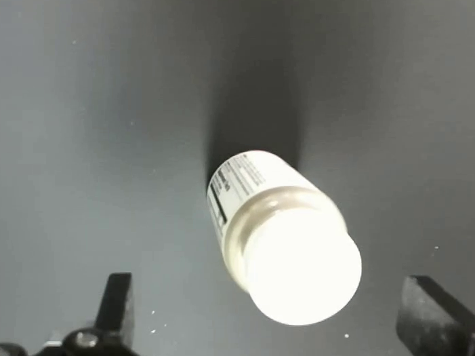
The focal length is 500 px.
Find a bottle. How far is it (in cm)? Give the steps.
Pixel: (290, 249)
Edges: (225, 264), (336, 209)
Size in the image = sqrt((336 - 225)^2 + (264 - 209)^2) = 124 px
Physical size: about 4.8 cm
Distance from the camera = focal length * physical size / size in the image = 500 * 4.8 / 124 = 19.4 cm
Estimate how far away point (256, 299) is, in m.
0.182
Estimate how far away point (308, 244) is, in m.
0.177
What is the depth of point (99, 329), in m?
0.120
